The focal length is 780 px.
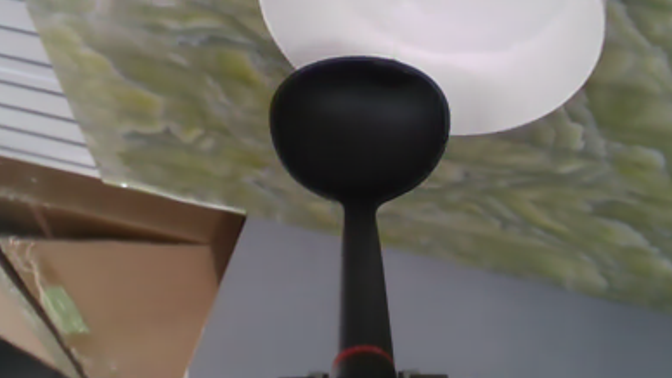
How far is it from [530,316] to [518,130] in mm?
259

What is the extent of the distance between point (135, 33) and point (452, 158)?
27.1 centimetres

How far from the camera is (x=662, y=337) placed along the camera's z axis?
0.760m

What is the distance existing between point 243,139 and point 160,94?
8.1 cm

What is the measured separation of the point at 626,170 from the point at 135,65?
0.403 m

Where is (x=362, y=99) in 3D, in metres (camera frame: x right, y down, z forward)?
(0.011, -0.036, 0.312)

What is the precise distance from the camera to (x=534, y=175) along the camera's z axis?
0.635 meters

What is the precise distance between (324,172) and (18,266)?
1064 mm

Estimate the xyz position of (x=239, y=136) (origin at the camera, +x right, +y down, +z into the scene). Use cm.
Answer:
(-8.5, -4.7, 70.2)

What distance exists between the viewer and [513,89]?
0.461m

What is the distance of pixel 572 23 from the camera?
1.389ft

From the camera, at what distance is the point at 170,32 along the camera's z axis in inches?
23.82

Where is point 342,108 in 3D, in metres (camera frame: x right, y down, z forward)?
(0.002, -0.032, 0.311)

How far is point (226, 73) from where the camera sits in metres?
0.631

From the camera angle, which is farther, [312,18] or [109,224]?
[109,224]

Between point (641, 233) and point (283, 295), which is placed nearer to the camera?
point (641, 233)

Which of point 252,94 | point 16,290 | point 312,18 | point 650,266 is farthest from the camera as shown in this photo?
point 16,290

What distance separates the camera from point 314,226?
80.6cm

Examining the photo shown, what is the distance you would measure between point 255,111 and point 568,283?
1.166 feet

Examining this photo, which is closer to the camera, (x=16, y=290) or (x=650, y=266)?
(x=650, y=266)

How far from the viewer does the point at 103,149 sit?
2.589 ft

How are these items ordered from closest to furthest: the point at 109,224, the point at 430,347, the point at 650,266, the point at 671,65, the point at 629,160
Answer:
the point at 671,65 < the point at 629,160 < the point at 650,266 < the point at 430,347 < the point at 109,224

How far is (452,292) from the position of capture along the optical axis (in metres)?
0.791
